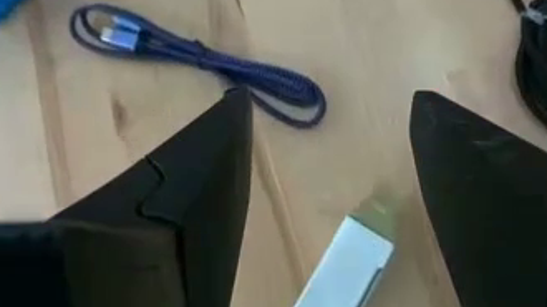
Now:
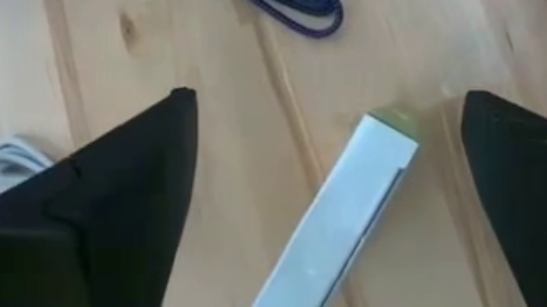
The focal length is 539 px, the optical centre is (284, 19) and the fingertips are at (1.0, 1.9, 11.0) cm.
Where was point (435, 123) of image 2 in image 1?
[412, 215]
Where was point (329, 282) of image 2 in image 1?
out of view
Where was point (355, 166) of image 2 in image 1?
[337, 264]
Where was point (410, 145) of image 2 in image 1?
[386, 246]
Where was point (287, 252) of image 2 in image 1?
out of view
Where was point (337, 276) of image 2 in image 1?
out of view
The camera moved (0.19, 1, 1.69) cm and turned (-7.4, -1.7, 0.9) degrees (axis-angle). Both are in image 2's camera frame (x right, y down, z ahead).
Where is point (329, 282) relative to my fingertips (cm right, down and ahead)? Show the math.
Same point in image 1: out of view, so can't triangulate
Depth by eye ≈ 12.9 cm
Right of the camera = (x − centre x) × depth ÷ focal length = (329 − 284) × 12.9 ÷ 539 = 1.1 cm
Down from the camera = (y − centre y) × depth ÷ focal length = (282 − 19) × 12.9 ÷ 539 = 6.3 cm
From the fingertips = (right, down, depth) − fingertips = (1.1, 6.3, 12.9) − (1.0, 1.9, 11.0) = (0.1, 4.4, 1.9) cm
Would closing now pinch that exact spot? no
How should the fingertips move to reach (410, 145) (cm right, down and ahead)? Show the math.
Same point in image 1: (386, 246)
Lens distortion: small
With the camera's turn undone = (386, 246) rotated by (7.4, 1.7, -0.9) degrees = (401, 167)
Shift in y = 167 − 145 = 22 px
Pixels from centre = 167 − 19 = 148 px
Depth = (focal length × move down − pixels from centre × move ahead) ÷ shift = (539 × 1 − 148 × 1.69) ÷ 22 = (539 − 250.12) ÷ 22 = 288.88 ÷ 22 = 13.1 cm
Right of the camera = (x − centre x) × depth ÷ focal length = (410 − 284) × 13.1 ÷ 539 = 3.1 cm
Down from the camera = (y − centre y) × depth ÷ focal length = (145 − 19) × 13.1 ÷ 539 = 3.1 cm
From the fingertips = (right, down, depth) − fingertips = (3.1, 3.1, 13.1) − (1.0, 1.9, 11.0) = (2.1, 1.2, 2.1) cm
Would closing now pinch that exact spot? no
